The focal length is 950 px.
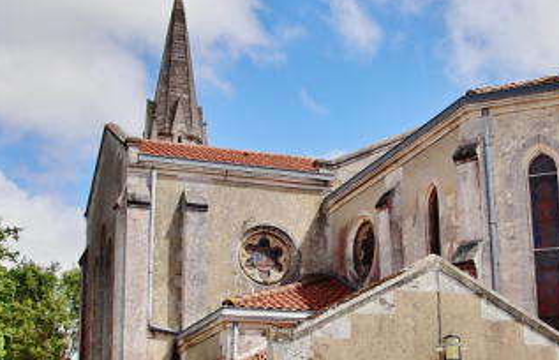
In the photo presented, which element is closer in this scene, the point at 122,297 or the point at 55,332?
the point at 122,297

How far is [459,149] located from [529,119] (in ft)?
5.31

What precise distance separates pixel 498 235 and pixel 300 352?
7834 millimetres

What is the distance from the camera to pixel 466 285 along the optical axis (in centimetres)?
1439

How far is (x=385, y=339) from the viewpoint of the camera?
13764mm

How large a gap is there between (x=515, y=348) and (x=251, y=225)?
13.2 m

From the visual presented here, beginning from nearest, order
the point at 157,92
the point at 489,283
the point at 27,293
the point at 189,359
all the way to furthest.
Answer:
1. the point at 489,283
2. the point at 189,359
3. the point at 27,293
4. the point at 157,92

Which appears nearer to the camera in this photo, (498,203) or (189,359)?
(498,203)

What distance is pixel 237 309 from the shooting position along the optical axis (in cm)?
2038

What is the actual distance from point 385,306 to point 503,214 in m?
6.81

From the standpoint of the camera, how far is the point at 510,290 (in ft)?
63.5

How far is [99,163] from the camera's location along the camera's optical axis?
102 feet

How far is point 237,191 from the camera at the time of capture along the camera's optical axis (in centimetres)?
2686

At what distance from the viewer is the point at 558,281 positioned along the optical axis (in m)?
19.5

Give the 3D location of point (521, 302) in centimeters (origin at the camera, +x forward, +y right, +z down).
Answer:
(1921, 496, 251)

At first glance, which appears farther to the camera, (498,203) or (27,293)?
(27,293)

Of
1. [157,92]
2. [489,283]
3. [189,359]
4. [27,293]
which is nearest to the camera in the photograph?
[489,283]

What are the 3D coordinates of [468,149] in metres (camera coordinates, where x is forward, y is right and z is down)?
(20.33, 4.06, -0.66)

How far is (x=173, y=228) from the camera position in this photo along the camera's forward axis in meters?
25.9

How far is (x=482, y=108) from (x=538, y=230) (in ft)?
9.51

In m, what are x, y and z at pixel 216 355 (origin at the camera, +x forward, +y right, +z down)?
(21.12, -1.41, 3.91)

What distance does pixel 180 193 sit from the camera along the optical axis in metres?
26.3

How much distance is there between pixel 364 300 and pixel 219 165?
13.5 meters
